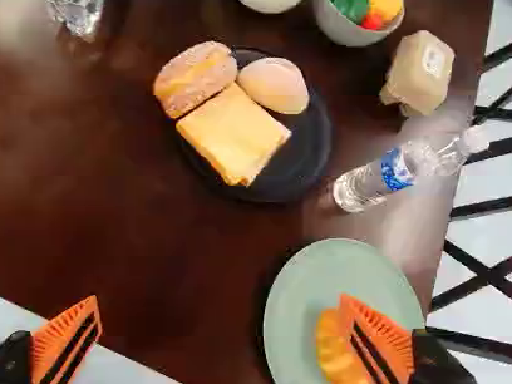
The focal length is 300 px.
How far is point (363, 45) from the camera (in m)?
0.516
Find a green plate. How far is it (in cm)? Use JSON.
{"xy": [296, 313], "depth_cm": 41.0}
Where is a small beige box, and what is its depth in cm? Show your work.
Location: (418, 74)
Endpoints: (391, 64), (448, 86)
Size in pixels = sqrt((448 - 391)**2 + (86 - 64)**2) = 61 px
Real size ~ 10.1 cm
Distance from the camera = focal length * real size / size in pixels = 300 * 10.1 / 61 = 49.7 cm
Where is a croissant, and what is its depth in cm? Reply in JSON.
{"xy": [345, 362], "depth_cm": 37.9}
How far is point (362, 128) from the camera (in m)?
0.512
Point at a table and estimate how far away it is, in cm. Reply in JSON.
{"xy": [32, 165], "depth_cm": 36.3}
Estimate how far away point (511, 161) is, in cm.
170.5
